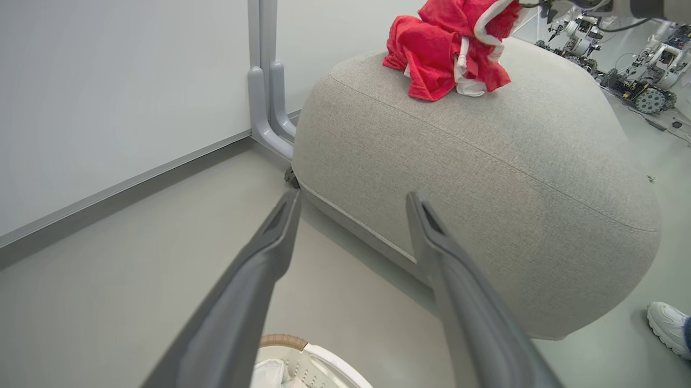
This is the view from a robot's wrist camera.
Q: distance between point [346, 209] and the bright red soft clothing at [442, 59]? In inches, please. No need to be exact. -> 11 inches.
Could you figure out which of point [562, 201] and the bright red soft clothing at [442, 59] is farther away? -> The bright red soft clothing at [442, 59].
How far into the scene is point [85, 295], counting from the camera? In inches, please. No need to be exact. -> 16 inches.
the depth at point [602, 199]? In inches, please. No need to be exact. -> 12 inches.
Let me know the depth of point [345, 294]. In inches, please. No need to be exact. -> 20 inches.
